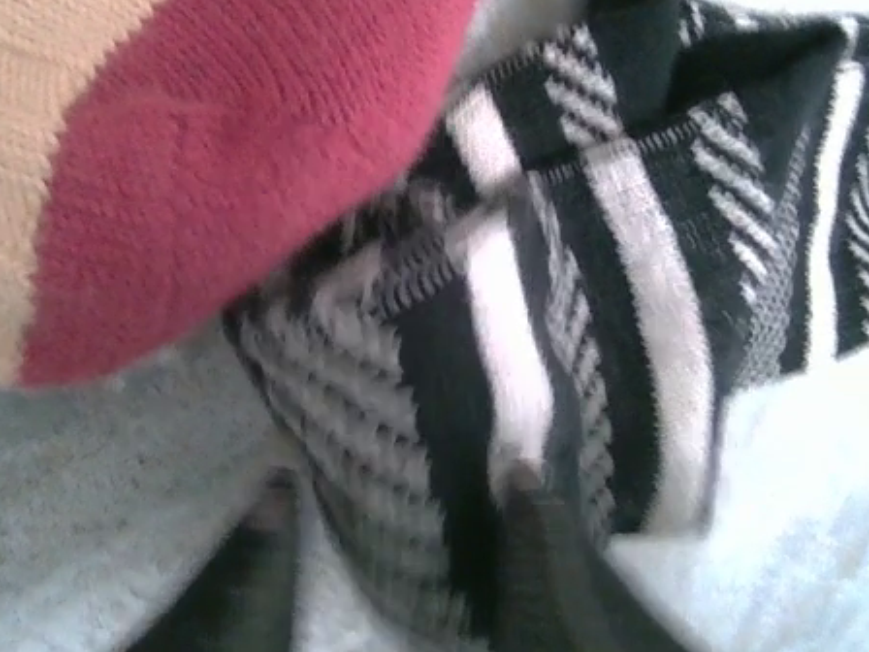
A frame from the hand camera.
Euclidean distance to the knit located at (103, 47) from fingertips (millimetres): 64
